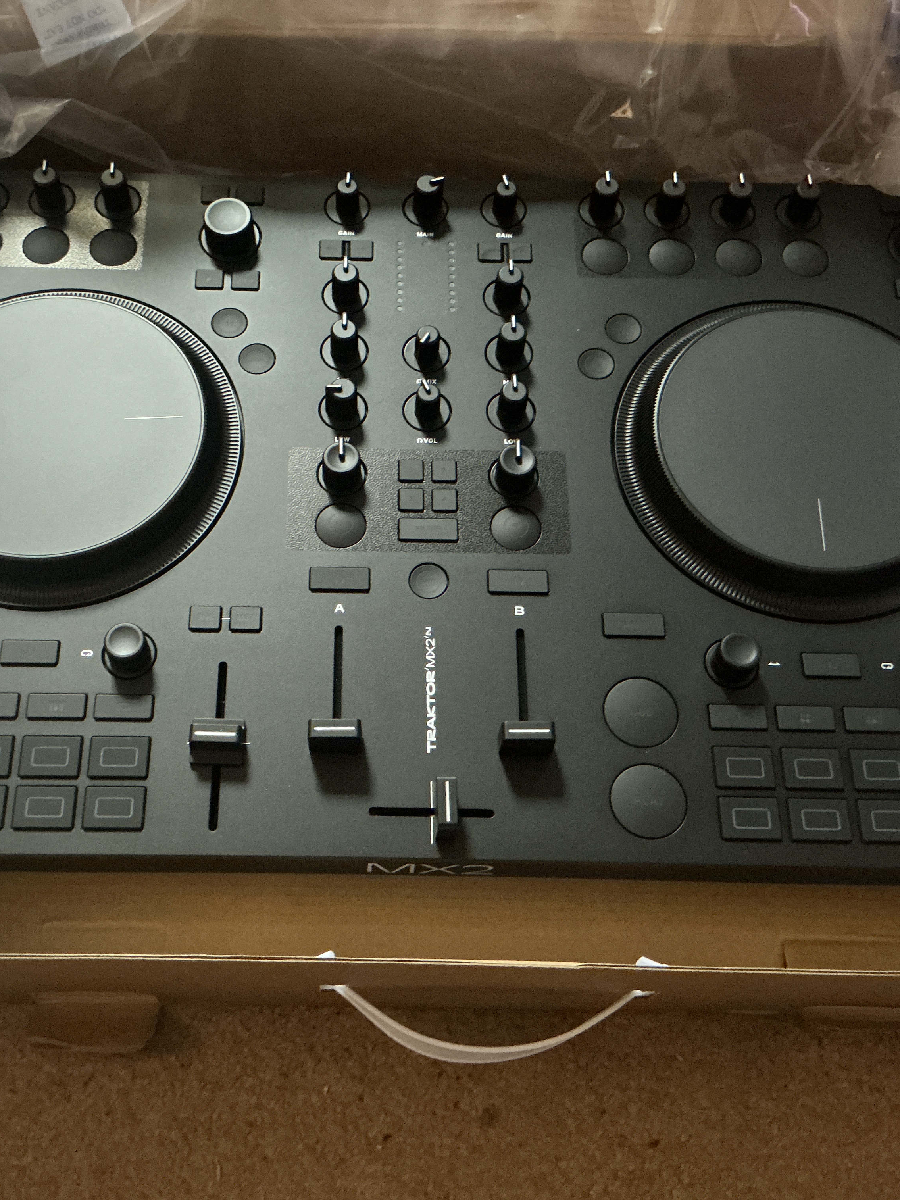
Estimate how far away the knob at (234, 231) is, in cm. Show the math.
Edge pixels: (227, 197), (227, 266)
True size ≈ 2.9 cm
Size in the image = 266 − 197 = 69 px
Focal length ≈ 1290 px
Distance = focal length × true size ÷ size in the image = 1290 × 2.9 ÷ 69 = 54.2 cm
